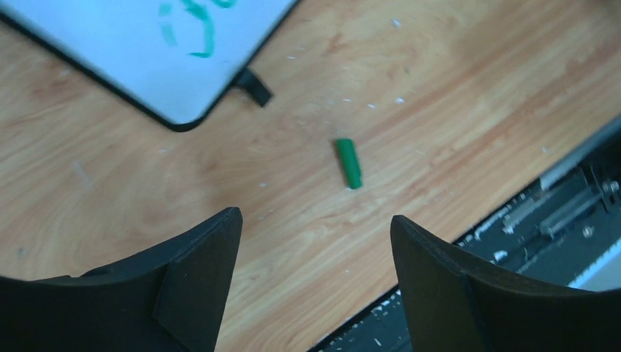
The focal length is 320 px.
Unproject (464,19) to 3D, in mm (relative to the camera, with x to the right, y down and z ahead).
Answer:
(131, -141, 276)

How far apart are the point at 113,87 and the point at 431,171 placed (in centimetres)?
24.1

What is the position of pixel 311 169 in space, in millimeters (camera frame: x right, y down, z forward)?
(-4, -8, 253)

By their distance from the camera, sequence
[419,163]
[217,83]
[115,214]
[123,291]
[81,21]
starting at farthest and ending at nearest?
[419,163]
[115,214]
[217,83]
[81,21]
[123,291]

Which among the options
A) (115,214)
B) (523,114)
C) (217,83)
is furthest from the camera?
(523,114)

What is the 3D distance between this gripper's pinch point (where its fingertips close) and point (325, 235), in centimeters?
11.5

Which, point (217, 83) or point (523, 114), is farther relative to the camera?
point (523, 114)

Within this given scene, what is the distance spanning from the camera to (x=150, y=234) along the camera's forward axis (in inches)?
8.94

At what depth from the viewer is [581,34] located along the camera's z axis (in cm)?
30.9

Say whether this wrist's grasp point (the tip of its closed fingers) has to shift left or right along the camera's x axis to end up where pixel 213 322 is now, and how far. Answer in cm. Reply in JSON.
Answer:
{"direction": "left", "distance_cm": 3.7}

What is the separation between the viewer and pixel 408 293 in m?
0.117

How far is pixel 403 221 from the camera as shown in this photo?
12.9cm

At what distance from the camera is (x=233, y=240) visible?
138 millimetres

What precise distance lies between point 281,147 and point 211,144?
5.2 centimetres

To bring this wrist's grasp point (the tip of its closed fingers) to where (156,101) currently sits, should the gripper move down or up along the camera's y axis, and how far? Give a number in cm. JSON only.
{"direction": "up", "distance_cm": 6.1}

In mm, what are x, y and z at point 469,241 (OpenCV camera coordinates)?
(145, 59, 296)

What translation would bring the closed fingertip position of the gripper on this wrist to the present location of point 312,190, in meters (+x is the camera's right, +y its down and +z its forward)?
(-0.002, -0.010, 0.105)

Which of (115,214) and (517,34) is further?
(517,34)

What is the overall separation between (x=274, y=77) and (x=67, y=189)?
0.536 feet

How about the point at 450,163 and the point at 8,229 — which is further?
the point at 450,163

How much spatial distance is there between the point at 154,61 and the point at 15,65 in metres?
0.119

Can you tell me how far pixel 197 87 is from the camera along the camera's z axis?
0.187 m

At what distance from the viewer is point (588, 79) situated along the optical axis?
1.034ft

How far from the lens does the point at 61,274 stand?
21.5cm

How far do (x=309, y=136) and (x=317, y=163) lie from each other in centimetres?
2.2

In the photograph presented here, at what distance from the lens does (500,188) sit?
299 millimetres

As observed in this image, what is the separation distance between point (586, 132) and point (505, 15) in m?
0.149
